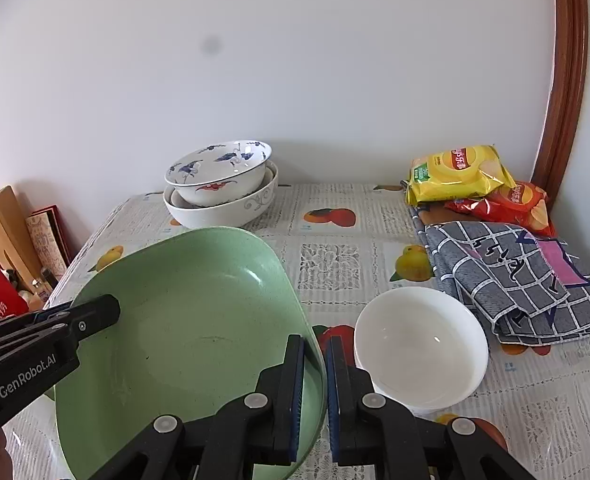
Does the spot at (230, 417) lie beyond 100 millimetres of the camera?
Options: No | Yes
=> No
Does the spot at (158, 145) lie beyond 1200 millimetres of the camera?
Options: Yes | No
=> No
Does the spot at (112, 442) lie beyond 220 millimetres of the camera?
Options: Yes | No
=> No
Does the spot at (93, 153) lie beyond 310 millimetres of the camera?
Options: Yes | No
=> Yes
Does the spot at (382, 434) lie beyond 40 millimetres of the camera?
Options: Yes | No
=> Yes
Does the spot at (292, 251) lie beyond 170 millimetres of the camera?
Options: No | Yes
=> Yes
